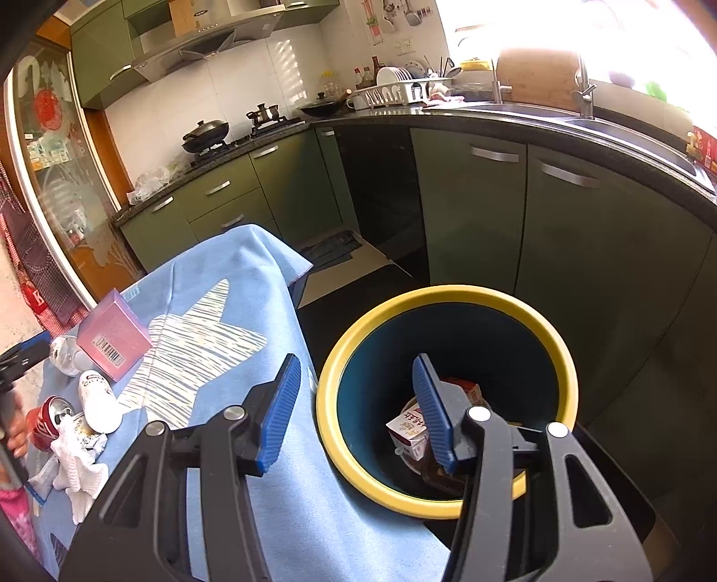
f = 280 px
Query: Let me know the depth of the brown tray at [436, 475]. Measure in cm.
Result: 25.7 cm.
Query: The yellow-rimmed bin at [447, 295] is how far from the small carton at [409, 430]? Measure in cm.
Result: 15.6 cm.
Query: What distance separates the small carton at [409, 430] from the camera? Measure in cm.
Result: 27.4 cm.
